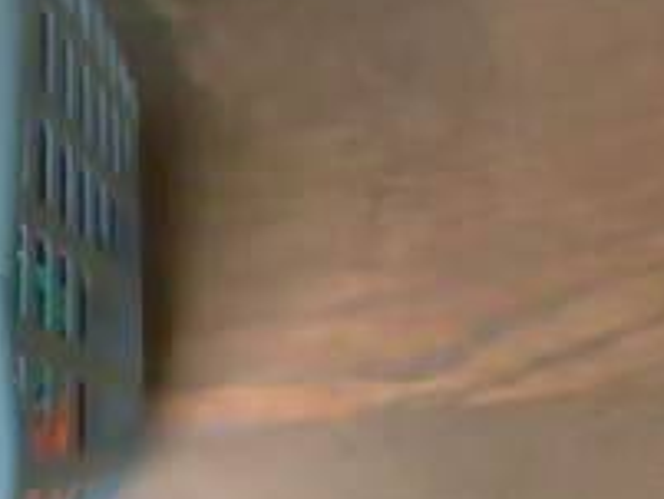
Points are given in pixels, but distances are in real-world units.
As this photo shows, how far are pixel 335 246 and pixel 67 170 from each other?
17.7 cm

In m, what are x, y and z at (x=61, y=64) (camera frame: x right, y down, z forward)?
(-0.081, -0.057, 0.346)

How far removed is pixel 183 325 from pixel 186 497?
0.246 feet

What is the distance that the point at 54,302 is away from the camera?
0.331 meters

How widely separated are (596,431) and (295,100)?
0.685 feet

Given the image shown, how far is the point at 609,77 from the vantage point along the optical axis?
50.4 centimetres

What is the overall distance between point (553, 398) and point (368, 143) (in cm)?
14.7

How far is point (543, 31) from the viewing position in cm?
51.3

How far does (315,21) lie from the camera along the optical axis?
0.529m

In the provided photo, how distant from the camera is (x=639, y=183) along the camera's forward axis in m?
0.492

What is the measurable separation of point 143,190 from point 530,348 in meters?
0.194

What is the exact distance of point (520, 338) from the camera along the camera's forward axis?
19.09 inches

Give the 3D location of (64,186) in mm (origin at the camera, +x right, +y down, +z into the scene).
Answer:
(-79, -20, 345)

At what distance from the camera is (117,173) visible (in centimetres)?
43.5

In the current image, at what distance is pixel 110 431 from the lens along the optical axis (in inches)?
15.92

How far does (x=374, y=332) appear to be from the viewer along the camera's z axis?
494 millimetres

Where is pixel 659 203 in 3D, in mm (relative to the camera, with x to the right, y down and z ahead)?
(154, -21, 489)
